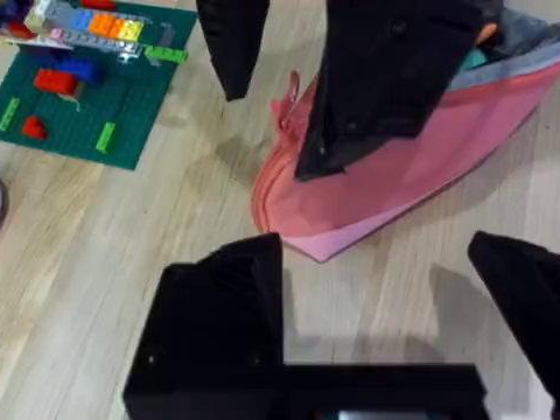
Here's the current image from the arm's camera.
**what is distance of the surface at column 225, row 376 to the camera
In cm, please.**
The distance from the camera to the surface at column 225, row 376 is 10.9 cm.

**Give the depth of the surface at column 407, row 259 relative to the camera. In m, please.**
The surface at column 407, row 259 appears at a camera distance of 0.291 m.

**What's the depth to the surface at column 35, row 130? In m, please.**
The estimated depth of the surface at column 35, row 130 from the camera is 0.356 m.

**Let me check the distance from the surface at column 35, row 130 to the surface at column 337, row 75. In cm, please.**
The straight-line distance between the surface at column 35, row 130 and the surface at column 337, row 75 is 30.5 cm.

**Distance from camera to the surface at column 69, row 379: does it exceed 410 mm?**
No

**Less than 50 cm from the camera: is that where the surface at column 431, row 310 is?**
Yes

